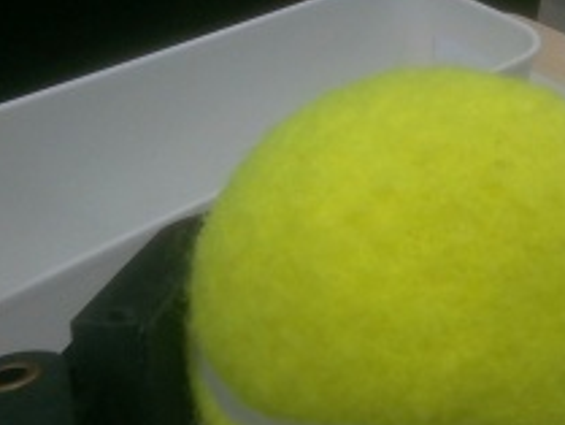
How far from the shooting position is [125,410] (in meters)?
0.065

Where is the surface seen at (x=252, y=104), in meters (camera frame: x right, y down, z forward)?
(-0.012, -0.049, 0.271)

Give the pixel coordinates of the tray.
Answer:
(1, 223)

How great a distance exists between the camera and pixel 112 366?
2.49 inches

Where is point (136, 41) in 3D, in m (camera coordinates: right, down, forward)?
(-0.271, -0.324, 1.164)

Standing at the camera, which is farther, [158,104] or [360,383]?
[158,104]

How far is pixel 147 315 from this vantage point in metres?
0.064

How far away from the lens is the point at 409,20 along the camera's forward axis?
281mm

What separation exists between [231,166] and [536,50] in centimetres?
14.4

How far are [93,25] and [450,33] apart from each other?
3.196 ft

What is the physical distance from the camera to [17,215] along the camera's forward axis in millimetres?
240

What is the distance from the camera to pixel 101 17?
1108 mm

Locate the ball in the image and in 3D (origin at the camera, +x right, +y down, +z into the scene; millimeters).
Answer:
(452, 304), at (15, 8, 49)

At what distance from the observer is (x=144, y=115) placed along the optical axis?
247 millimetres

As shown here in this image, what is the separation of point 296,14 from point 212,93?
0.166 ft

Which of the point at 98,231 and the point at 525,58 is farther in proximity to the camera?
the point at 98,231

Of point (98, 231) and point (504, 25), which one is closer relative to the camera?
point (504, 25)

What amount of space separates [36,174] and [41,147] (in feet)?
0.036

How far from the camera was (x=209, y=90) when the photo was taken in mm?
257
